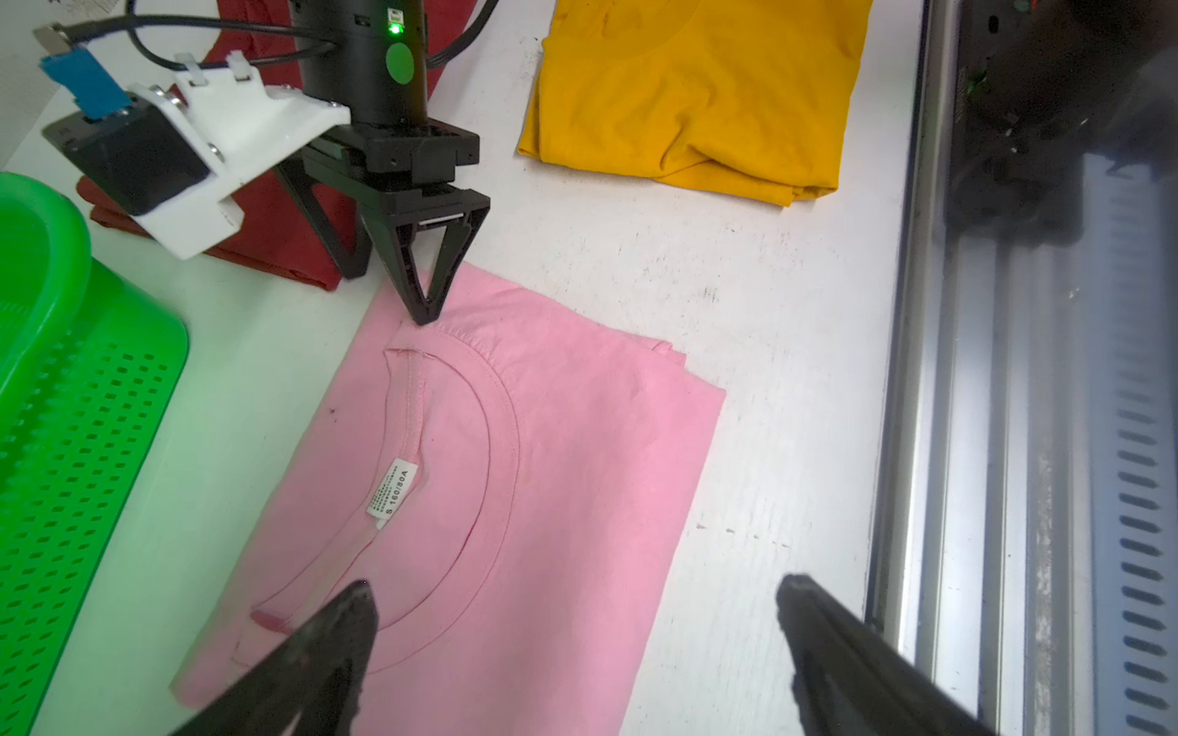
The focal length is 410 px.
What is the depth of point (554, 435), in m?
0.247
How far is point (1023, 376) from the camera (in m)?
0.241
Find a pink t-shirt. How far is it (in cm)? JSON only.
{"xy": [550, 417], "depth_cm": 25.0}
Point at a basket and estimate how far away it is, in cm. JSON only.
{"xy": [92, 346], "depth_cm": 21.8}
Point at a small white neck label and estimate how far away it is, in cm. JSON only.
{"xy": [399, 479], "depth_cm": 24.0}
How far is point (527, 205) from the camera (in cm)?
29.5
